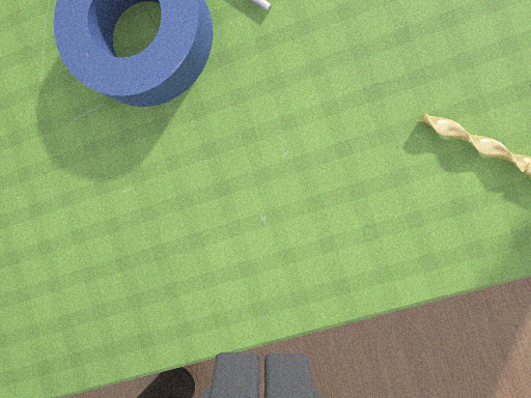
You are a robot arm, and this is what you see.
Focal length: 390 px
The picture puts the roll of tape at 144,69 at a depth of 6.2 inches.
From the end effector fingertips to the drill bit at 477,142 it is 4.9 inches.
The TCP reaches the spot at 212,96 after a tool-frame translation of 0.9 inches to the left, 2.1 inches up and 4.4 inches forward.
Measured from the fingertips, the spot at 47,288 is 5.8 inches away.
To center on the roll of tape, the arm must translate left.
To be in line with the spot at 252,334, the fingertips should slide 0.2 inches to the left.
